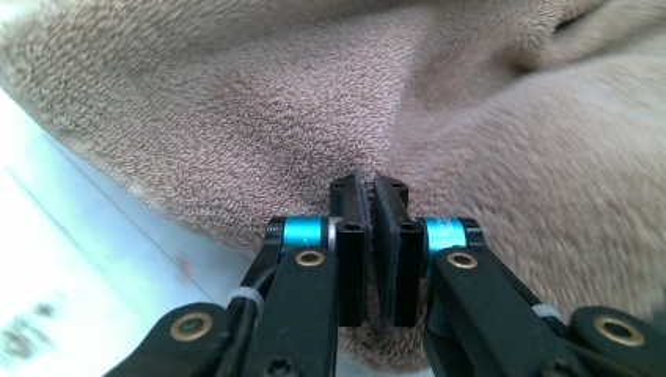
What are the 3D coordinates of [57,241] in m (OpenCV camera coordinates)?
(-0.109, 0.021, 0.134)

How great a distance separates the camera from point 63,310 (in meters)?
0.122

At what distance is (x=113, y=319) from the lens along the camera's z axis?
0.121 m

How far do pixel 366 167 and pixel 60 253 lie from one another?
0.123m

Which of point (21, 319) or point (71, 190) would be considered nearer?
point (21, 319)

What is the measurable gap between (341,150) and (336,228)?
0.047 meters

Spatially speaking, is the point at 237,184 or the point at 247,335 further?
the point at 237,184

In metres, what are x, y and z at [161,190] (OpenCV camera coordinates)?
(-0.056, 0.001, 0.111)

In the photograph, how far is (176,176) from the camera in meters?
0.113

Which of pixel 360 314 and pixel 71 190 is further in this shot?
pixel 71 190

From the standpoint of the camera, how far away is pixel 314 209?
11.9 centimetres

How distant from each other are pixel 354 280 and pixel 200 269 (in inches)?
3.02

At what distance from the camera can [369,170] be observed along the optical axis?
12.1 cm

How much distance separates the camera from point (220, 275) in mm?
130

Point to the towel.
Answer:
(234, 118)

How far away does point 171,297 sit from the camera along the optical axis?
0.126 m

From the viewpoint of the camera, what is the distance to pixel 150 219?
14.0 centimetres

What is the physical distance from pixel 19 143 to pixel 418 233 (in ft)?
0.593
